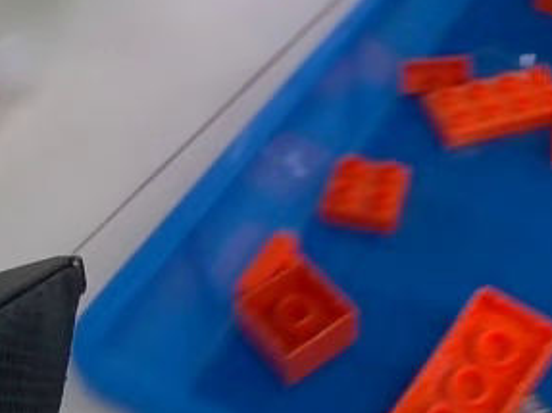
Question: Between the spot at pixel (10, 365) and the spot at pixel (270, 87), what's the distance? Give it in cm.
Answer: 31 cm

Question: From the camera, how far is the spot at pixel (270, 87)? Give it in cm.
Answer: 37 cm

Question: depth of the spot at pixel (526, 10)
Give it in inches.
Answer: 16 in

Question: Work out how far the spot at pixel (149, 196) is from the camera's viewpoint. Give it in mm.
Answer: 327 mm

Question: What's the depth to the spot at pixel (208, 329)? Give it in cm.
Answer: 27 cm

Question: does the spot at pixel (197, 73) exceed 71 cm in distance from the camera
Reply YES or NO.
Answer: NO

